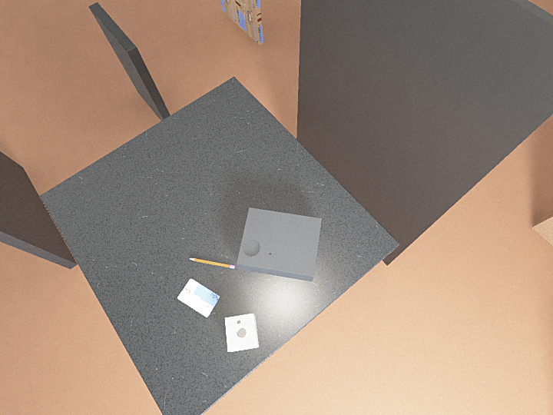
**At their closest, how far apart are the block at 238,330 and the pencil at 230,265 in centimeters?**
11.5 centimeters

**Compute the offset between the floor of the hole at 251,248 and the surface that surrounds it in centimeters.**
0.5 centimeters

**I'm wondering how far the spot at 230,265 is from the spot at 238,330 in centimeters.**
15.4 centimeters

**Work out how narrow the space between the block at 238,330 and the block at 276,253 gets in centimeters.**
9.8 centimeters

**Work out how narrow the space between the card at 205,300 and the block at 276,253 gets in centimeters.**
7.8 centimeters

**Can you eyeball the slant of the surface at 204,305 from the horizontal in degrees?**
0°

